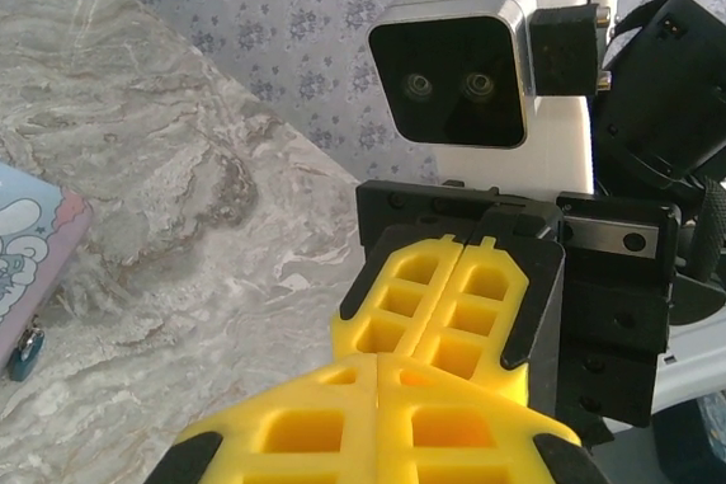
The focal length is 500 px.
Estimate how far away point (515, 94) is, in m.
0.114
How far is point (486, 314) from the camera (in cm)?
9.8
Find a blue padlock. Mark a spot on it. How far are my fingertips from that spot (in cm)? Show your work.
Where the fingertips would meet: at (370, 379), depth ~ 9.3 cm
Blue padlock: at (27, 349), depth ~ 31.0 cm
Ahead = object depth - fingertip depth = 31.0 - 9.3 = 21.7 cm
Right of the fingertips ~ -21.2 cm
Down from the fingertips ~ 6.3 cm
Straight-line distance = sqrt(ahead**2 + right**2 + down**2) = sqrt(21.7**2 + (-21.2)**2 + 6.3**2) = 31.0 cm
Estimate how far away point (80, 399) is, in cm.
33.6
